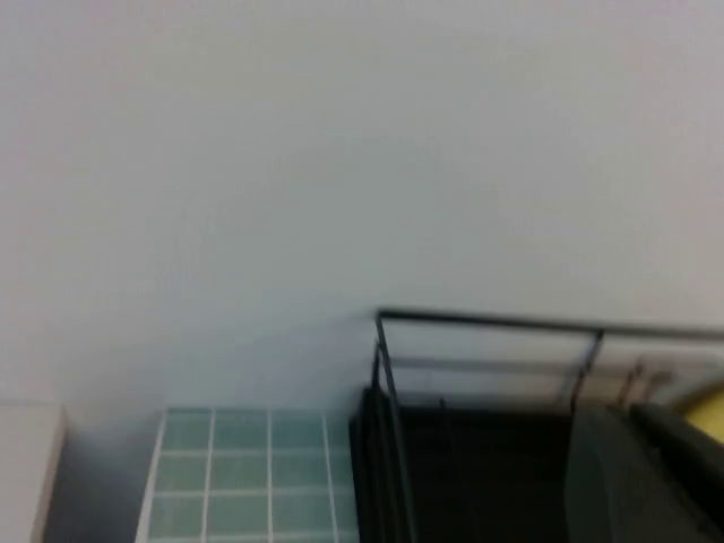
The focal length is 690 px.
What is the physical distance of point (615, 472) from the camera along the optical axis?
91 millimetres

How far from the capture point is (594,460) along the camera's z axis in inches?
4.06

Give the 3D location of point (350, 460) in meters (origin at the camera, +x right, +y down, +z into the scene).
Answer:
(-0.011, 0.144, 0.541)

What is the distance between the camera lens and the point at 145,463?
576mm

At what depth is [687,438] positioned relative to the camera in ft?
0.33

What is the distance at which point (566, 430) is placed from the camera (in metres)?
0.60

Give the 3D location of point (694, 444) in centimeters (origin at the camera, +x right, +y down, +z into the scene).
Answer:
(4.6, 2.3, 9.8)

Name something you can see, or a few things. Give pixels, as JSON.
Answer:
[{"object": "yellow plate", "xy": [710, 411]}]

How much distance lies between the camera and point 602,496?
97mm

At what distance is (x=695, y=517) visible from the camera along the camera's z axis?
80 millimetres

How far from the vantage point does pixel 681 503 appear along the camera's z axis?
0.271 ft
